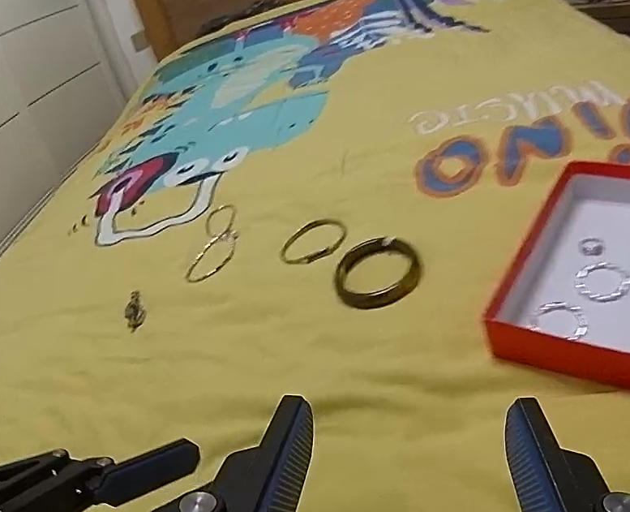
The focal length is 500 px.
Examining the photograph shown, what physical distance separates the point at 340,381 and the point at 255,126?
648 mm

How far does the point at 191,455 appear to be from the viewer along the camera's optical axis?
0.23m

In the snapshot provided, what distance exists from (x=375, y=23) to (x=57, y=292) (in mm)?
1112

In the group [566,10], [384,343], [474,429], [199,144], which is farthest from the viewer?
[566,10]

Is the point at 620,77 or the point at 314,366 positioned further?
the point at 620,77

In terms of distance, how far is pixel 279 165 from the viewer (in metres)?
0.68

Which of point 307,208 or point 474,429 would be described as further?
point 307,208

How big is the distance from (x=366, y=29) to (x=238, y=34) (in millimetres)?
492

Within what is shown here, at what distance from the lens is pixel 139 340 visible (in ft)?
1.60

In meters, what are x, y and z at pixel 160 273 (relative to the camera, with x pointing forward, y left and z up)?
(0.576, 0.185, -0.019)

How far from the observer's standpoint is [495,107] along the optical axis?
622mm

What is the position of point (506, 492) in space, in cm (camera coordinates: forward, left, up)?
(22.8, -9.7, -12.5)

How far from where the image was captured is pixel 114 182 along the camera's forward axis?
958 millimetres

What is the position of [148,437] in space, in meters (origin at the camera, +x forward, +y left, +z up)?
(0.377, 0.141, -0.145)

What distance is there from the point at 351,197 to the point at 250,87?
0.77 metres

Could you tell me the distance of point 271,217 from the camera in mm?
578

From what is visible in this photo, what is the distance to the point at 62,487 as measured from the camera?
181mm

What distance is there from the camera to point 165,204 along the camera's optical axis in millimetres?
735

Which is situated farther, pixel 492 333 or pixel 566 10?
pixel 566 10

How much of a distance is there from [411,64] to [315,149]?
1.214ft

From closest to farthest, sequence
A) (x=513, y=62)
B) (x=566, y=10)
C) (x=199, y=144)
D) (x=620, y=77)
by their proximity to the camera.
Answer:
(x=620, y=77) → (x=513, y=62) → (x=199, y=144) → (x=566, y=10)

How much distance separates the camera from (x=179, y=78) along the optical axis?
1567 millimetres

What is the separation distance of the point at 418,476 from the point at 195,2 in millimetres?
2048
